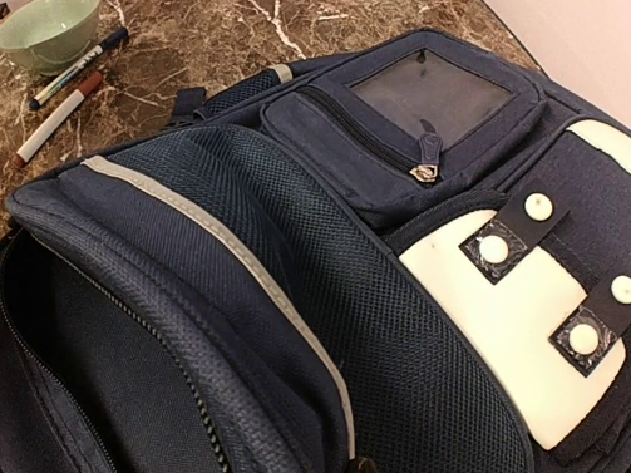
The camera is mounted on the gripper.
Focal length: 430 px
Which one is closer to the lens, the green bowl near (48, 25) or the point at (538, 4), in this image? green bowl near (48, 25)
What's the straight distance from the green bowl near (48, 25) over to the point at (192, 143) in centimetres? 34.3
Tell me how far it is between the point at (592, 384) and the point at (153, 452). In centimetres, please. 18.7
How far off is the point at (592, 471) from whoever took this picture in centimetres? 13.6
